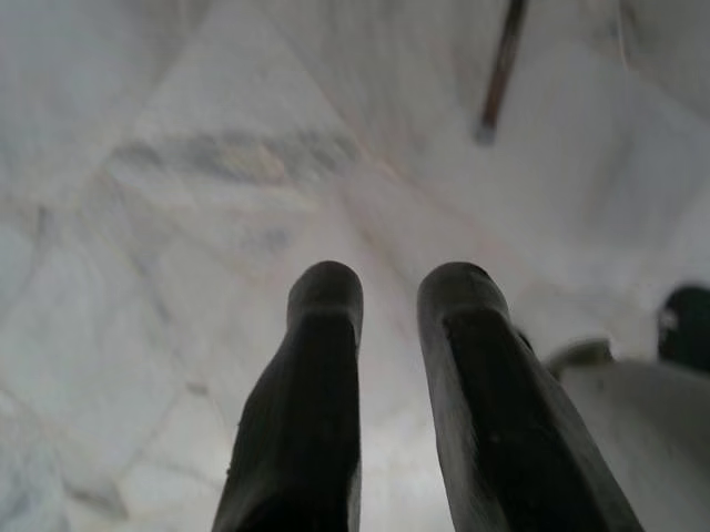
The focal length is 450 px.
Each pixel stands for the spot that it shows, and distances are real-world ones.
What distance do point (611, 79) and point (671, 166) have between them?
124 mm

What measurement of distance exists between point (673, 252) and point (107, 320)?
2.418ft

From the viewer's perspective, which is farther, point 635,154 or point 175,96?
point 175,96

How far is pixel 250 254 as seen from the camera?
599mm

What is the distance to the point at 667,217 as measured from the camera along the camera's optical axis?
530 mm

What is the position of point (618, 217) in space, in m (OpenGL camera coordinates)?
(0.309, 0.056, -0.536)

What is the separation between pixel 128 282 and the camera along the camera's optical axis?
0.627 metres

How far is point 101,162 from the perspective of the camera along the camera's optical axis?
631 mm

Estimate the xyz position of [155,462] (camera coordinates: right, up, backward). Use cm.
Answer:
(-27.9, -27.3, -62.0)

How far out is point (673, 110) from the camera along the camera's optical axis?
1.719 ft

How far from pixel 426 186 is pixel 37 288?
1.864 ft

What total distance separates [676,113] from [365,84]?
1.207ft

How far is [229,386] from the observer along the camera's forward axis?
0.606 metres

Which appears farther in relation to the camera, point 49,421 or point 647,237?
point 49,421

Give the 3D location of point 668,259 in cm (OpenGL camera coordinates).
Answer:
(36.5, 0.6, -53.2)

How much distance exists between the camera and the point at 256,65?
596 mm

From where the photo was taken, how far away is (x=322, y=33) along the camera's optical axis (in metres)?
0.583

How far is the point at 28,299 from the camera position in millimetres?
649

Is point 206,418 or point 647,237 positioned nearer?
point 647,237

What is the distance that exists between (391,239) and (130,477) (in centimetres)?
48.7

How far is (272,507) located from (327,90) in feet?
1.911
